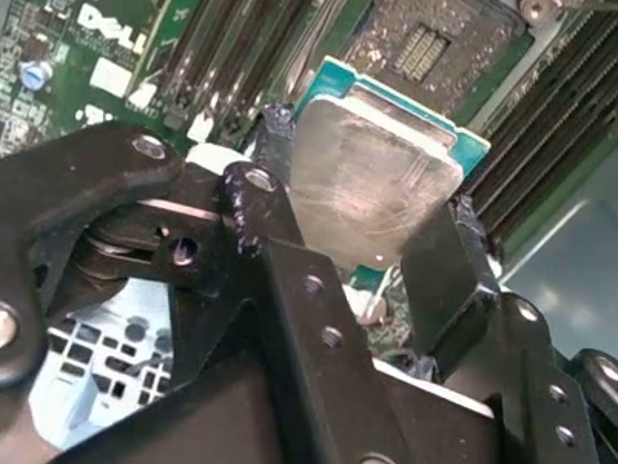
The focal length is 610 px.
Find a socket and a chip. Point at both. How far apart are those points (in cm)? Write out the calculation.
Socket: at (444, 23), depth ≈ 21.5 cm
Chip: at (369, 179), depth ≈ 14.6 cm
Offset across the image ≈ 6.8 cm
Depth offset = 21.5 − 14.6 = 6.9 cm
Straight-line distance = √(offset across the image² + depth offset²) = √(6.8² + 6.9²) = 9.7 cm
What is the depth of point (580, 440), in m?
0.085
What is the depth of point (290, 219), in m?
0.106
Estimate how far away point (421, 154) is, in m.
0.141
